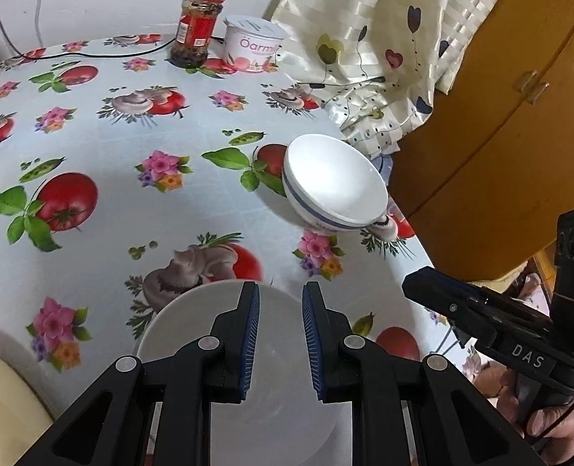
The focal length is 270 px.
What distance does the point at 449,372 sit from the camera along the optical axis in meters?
0.061

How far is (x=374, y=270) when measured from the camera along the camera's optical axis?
288mm

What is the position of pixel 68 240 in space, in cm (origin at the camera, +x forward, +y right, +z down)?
(17.4, -18.2, 0.8)

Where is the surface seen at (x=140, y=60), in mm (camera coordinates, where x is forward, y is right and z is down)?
(338, -243, -287)

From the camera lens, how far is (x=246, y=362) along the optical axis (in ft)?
0.252

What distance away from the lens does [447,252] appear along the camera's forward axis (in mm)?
923

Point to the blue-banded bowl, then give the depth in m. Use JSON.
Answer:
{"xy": [335, 187], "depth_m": 0.306}

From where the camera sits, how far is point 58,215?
179mm

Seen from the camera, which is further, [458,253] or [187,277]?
[458,253]

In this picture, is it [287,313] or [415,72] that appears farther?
[415,72]

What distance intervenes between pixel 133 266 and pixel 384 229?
0.284 metres

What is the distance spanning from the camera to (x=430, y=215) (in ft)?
3.104

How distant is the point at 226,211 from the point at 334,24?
18.96 inches

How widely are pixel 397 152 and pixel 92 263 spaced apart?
1064 millimetres

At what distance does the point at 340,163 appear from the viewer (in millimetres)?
292

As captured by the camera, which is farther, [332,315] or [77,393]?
[77,393]

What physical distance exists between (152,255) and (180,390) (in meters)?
0.168

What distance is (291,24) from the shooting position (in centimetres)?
47.5
